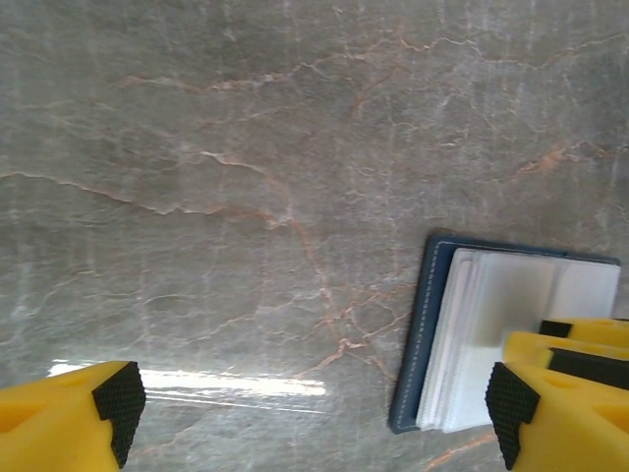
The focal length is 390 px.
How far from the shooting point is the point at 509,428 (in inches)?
3.33

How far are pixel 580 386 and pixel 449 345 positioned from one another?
0.391 feet

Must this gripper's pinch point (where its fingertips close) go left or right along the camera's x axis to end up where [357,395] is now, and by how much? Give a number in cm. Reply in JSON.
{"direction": "right", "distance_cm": 2.2}

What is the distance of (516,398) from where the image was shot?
0.268 feet

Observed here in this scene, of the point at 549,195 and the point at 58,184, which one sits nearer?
the point at 58,184

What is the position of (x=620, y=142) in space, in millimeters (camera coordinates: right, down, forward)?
(190, -58, 234)

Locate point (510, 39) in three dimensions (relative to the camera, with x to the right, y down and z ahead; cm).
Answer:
(9.7, -9.5, 18.5)

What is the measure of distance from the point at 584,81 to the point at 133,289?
250 mm

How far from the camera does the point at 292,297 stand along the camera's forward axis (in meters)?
0.16

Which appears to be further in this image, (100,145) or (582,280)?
(582,280)

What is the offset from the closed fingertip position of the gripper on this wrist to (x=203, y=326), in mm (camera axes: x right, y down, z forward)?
(-42, 0, 56)

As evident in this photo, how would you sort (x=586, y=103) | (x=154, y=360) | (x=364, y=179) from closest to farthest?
(x=154, y=360) → (x=364, y=179) → (x=586, y=103)

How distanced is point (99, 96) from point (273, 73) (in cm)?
6.0

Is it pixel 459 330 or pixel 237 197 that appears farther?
pixel 459 330

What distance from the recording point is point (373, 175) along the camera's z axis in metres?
0.17

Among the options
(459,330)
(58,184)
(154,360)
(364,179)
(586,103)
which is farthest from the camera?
(586,103)

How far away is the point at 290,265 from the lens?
0.16 metres

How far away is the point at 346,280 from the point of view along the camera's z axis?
0.565ft

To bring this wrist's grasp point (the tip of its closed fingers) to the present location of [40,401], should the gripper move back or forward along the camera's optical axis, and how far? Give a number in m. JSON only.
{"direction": "back", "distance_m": 0.023}

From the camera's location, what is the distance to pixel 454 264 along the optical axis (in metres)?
0.18

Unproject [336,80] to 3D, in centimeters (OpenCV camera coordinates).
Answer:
(1.1, -6.2, 15.3)

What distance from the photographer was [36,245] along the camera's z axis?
122 mm

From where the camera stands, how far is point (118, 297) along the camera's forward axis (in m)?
0.14

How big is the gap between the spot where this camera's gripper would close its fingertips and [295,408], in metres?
0.09

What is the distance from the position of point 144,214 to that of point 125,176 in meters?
0.01

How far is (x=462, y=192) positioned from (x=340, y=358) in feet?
0.33
